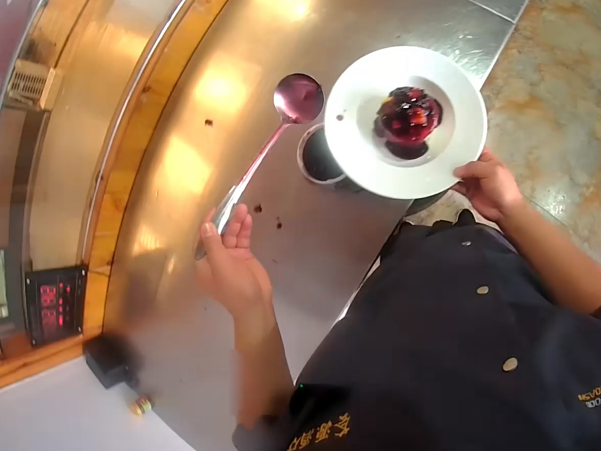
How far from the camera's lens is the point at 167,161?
1.01 metres

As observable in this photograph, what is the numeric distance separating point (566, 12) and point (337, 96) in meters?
1.68

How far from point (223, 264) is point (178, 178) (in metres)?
0.74

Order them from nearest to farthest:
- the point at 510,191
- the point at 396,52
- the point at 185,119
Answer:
the point at 510,191 → the point at 396,52 → the point at 185,119

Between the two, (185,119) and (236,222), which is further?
(185,119)

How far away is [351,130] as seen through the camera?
484 mm

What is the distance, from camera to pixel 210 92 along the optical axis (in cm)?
93.0

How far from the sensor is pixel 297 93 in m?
0.41

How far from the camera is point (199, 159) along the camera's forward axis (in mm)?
963

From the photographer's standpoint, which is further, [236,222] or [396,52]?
[396,52]

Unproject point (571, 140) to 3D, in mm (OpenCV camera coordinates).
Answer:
(1326, -435, 1085)

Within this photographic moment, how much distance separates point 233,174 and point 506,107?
1345mm

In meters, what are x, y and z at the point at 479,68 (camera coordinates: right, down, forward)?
(0.428, -0.398, 0.616)

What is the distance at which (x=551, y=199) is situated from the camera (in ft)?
3.78

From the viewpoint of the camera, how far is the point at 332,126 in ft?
1.61

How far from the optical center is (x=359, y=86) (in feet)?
1.54

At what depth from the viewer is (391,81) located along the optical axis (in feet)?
1.48

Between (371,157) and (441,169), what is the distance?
0.11 meters

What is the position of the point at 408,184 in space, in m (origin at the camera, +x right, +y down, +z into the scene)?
(0.163, -0.063, 0.454)

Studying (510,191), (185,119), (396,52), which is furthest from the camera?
(185,119)

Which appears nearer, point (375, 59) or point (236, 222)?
point (236, 222)

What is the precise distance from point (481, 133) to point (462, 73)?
4.10 inches

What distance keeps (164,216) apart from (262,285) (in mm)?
784
